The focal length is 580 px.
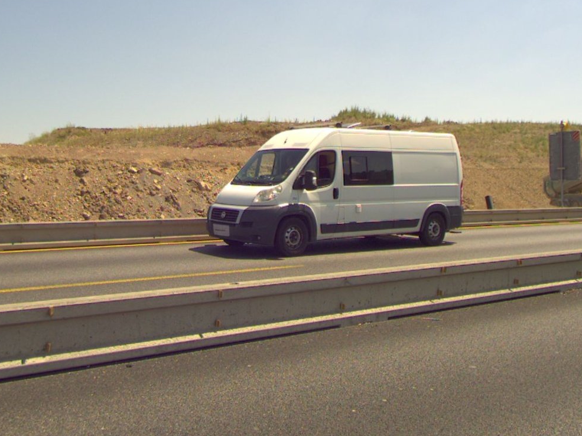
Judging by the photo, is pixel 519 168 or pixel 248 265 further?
pixel 519 168

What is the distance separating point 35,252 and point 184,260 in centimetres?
273

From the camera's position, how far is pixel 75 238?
11.2 meters

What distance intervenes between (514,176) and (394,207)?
2386 inches

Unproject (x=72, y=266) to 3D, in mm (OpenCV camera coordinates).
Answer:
(-3235, 710, 8336)

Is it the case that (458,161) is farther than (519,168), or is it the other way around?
(519,168)

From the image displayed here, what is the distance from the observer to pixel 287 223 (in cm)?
1112

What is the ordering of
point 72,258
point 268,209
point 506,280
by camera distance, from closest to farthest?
point 506,280
point 72,258
point 268,209

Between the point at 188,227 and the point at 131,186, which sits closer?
the point at 188,227

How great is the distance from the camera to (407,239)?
1359 centimetres

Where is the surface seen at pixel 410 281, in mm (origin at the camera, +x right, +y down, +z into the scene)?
(1289, 665, 6843)

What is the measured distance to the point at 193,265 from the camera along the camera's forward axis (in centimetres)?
898

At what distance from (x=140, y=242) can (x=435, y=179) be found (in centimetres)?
667

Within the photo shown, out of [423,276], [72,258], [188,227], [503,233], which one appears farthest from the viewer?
[503,233]

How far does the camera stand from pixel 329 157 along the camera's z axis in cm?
1177

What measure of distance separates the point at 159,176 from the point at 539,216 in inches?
533

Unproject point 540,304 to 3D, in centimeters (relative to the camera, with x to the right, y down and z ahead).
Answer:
(281, 92, 732)

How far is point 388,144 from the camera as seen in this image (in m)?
12.7

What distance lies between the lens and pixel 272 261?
9.96 meters

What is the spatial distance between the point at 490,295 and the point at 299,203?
4292mm

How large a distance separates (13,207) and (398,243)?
9.85 metres

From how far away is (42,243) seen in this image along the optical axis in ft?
35.2

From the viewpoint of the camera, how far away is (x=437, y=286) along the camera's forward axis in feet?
23.1
